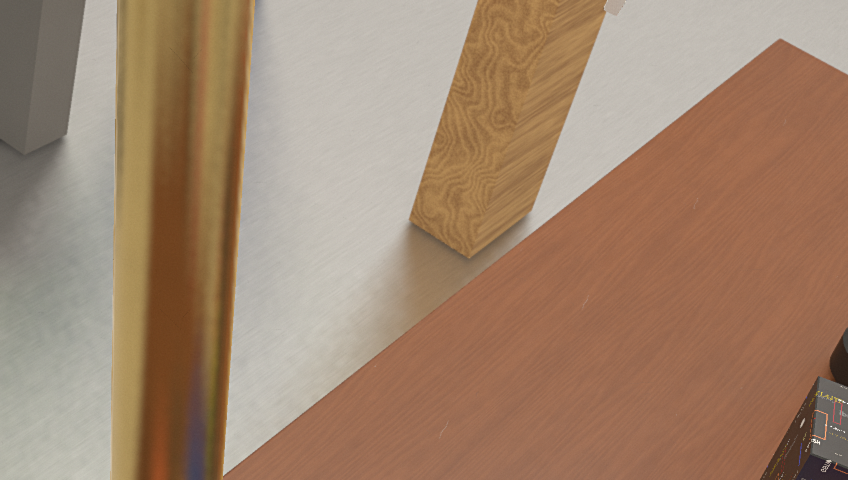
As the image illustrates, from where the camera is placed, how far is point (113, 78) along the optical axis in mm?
2453

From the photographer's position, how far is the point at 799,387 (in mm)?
1229

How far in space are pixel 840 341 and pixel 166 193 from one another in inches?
30.49

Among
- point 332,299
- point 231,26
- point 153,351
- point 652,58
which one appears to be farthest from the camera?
point 652,58

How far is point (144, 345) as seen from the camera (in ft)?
2.16

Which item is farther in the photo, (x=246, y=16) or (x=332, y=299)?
(x=332, y=299)

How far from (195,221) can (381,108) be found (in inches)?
77.52

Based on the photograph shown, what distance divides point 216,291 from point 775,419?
2.155 ft

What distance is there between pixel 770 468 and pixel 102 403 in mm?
1145

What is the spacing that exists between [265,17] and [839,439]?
1.98m

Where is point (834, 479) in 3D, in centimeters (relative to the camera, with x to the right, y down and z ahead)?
(22.5, 13.2, 85.4)

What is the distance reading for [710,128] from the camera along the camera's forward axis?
150.9cm

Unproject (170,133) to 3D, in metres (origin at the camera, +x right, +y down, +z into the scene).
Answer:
(-0.098, -0.041, 0.600)

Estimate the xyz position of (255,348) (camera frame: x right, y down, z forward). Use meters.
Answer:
(-0.223, 0.143, 2.055)

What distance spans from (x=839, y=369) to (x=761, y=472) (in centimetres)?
14.5

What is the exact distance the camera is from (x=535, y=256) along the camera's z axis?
127.5 cm

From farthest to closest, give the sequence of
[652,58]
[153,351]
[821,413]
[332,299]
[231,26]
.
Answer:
[652,58], [332,299], [821,413], [153,351], [231,26]

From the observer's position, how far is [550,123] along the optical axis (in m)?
2.30

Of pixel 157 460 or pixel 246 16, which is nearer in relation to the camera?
pixel 246 16

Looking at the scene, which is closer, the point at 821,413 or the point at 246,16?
the point at 246,16

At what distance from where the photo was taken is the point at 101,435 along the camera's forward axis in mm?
1869

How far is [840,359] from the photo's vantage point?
4.059ft

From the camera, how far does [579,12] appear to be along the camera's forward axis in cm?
213.9
